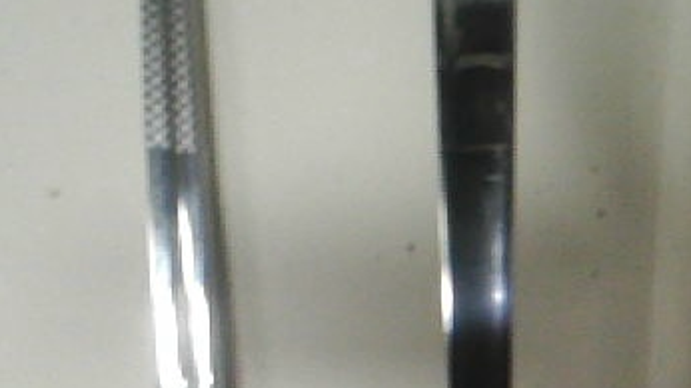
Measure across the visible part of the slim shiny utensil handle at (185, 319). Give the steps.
Actual size: about 1.2 cm
Edges: (154, 321), (228, 317)
Size in the image = sqrt((228 - 154)^2 + (321 - 317)^2) = 74 px
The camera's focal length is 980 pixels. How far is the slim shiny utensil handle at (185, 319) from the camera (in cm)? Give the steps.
Depth = focal length * actual size / size in the image = 980 * 1.2 / 74 = 15.9 cm
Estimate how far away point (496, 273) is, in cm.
9.0
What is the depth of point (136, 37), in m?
0.144
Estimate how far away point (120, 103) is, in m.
0.146
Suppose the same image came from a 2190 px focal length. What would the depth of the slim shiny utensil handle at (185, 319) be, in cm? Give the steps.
Depth = focal length * actual size / size in the image = 2190 * 1.2 / 74 = 35.5 cm
